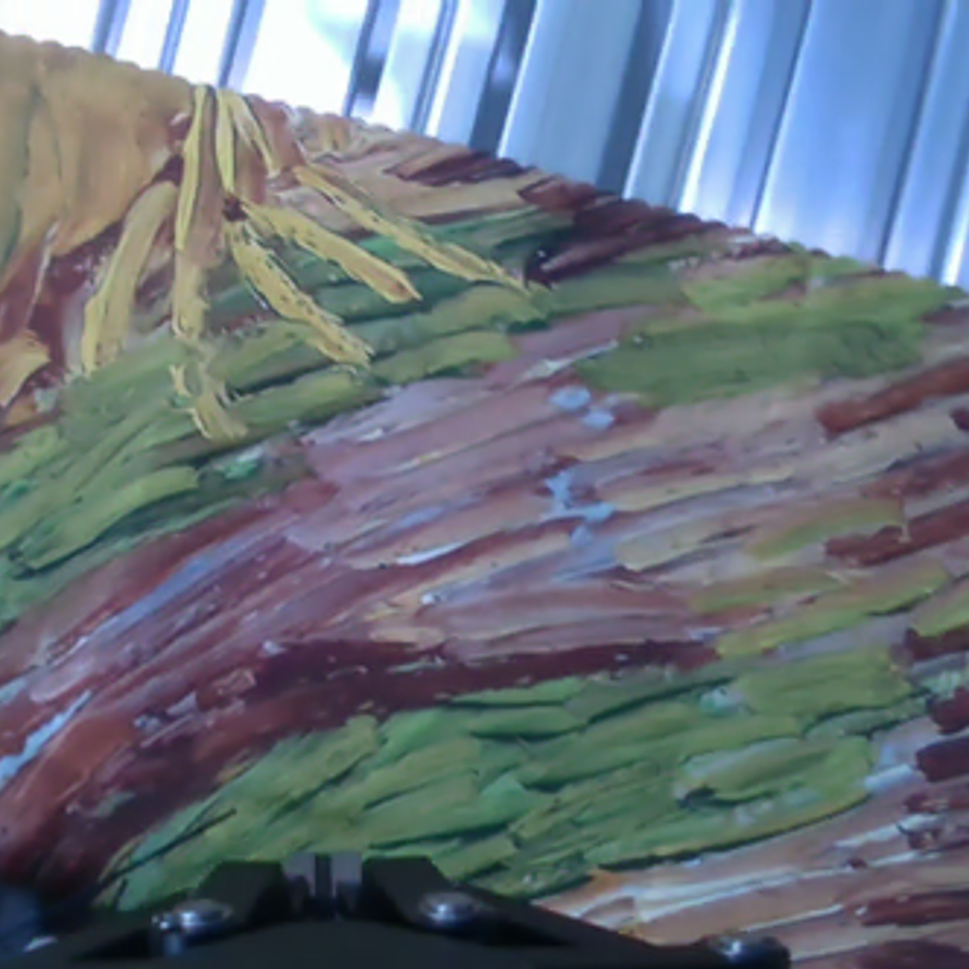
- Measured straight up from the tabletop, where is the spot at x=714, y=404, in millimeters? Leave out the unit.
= 0
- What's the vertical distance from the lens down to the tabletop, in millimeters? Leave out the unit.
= 393
